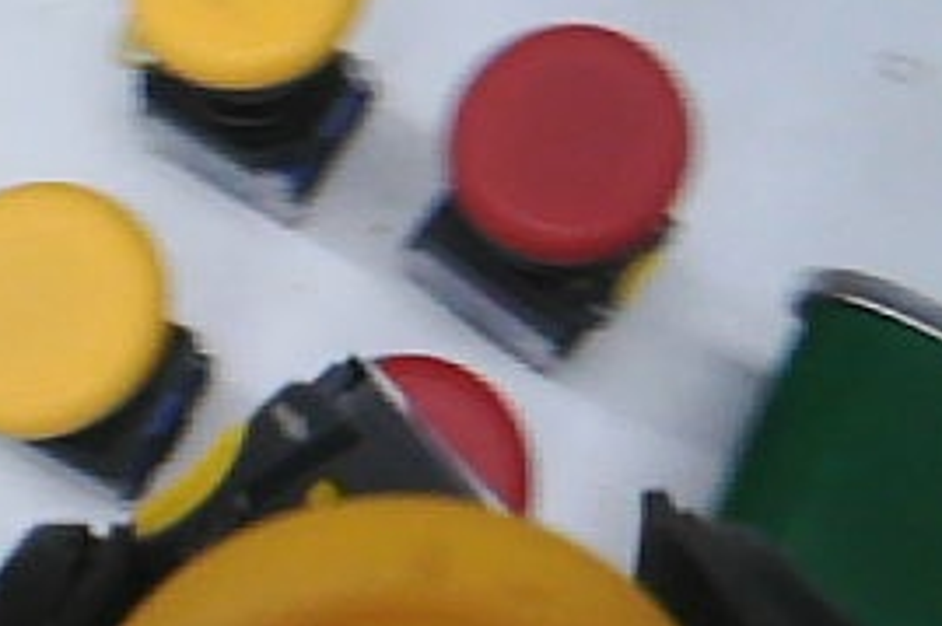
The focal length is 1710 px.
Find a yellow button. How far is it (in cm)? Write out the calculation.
Position in the image: (36, 323)
Edges: (40, 183), (40, 438)
Apparent size = 438 − 183 = 255 px
Actual size ≈ 3.8 cm
Depth = focal length × actual size ÷ apparent size = 1710 × 3.8 ÷ 255 = 25.5 cm
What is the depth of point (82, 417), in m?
0.246
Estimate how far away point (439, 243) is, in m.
0.296
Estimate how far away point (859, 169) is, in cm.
33.7
